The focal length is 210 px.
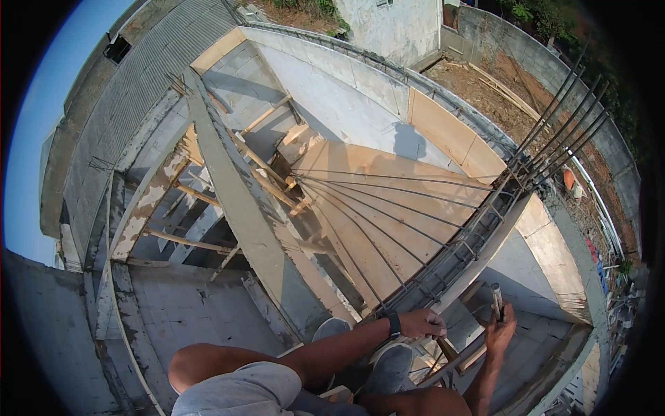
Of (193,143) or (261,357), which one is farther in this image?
(193,143)

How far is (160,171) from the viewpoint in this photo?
44.63 inches

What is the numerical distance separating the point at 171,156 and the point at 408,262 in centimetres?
157.4

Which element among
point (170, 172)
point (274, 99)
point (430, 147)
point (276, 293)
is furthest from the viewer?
point (274, 99)

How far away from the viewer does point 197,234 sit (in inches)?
96.61

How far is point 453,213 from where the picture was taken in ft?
2.54

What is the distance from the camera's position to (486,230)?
0.65 meters

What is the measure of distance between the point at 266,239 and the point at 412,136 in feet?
2.94

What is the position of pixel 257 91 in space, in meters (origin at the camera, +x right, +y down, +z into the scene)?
(-1.103, -1.757, 2.607)

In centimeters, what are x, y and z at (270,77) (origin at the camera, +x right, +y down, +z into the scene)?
(-87.9, -190.6, 249.7)

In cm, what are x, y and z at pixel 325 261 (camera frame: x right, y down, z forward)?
(-7.1, 49.2, 208.7)

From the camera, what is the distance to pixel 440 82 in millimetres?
4313

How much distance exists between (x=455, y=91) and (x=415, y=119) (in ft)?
16.11

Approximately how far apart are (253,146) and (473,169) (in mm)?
3415

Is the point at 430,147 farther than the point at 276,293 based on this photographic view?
Yes

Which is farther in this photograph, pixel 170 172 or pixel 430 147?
pixel 170 172

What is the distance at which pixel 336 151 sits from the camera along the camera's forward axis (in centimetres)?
232.1

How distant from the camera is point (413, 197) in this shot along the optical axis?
98.6 centimetres

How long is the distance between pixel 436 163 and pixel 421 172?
99 mm

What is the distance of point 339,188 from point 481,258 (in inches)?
46.22

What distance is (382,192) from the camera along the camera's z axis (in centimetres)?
119.4

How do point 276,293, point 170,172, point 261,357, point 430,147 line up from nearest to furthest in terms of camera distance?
point 261,357 → point 276,293 → point 430,147 → point 170,172

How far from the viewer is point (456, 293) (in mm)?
518
